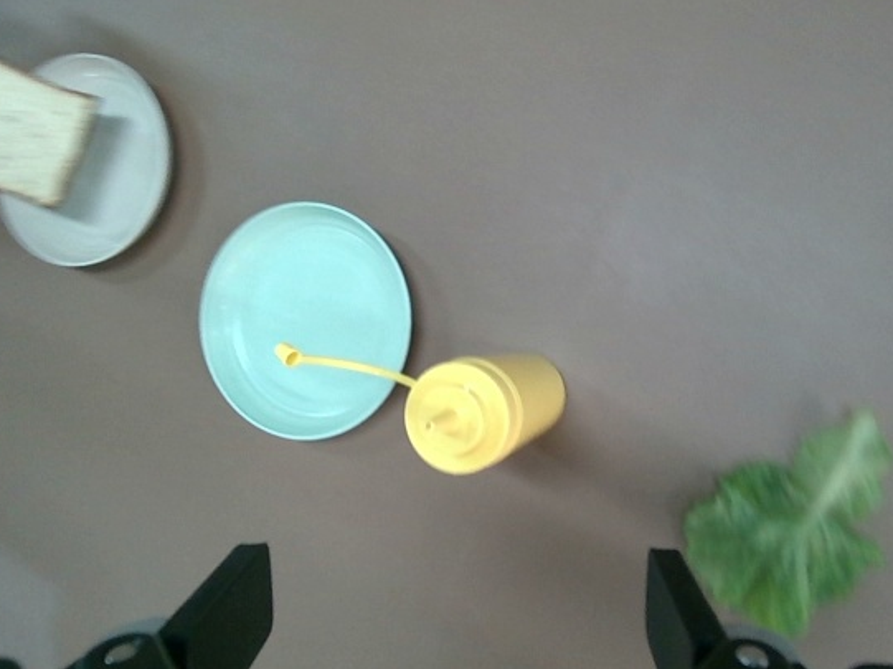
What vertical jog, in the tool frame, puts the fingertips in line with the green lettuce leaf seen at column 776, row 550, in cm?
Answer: Down 12.4 cm
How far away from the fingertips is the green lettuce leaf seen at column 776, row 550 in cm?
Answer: 35.4 cm
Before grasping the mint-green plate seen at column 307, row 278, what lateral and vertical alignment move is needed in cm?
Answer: Left 15.8 cm, up 6.0 cm
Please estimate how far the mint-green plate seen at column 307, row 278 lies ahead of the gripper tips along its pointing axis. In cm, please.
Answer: 39.7 cm
